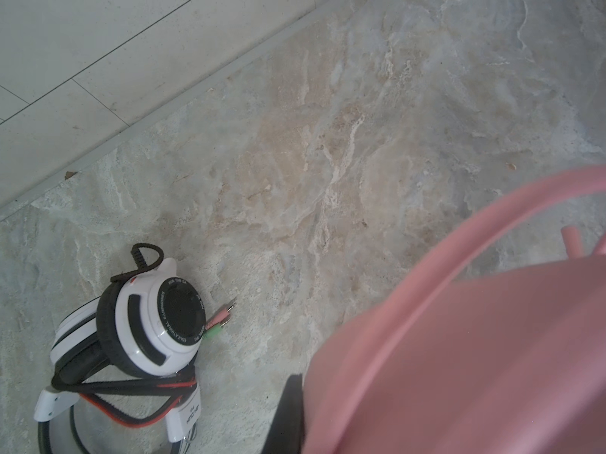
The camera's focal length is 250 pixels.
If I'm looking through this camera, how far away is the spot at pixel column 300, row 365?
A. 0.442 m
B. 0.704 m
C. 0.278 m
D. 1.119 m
C
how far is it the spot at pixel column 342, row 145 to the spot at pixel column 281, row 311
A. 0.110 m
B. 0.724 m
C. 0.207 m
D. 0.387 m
C
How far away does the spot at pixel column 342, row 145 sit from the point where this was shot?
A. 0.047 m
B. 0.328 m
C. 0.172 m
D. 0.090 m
B
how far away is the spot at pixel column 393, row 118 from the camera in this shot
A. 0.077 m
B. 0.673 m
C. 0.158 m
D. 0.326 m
D
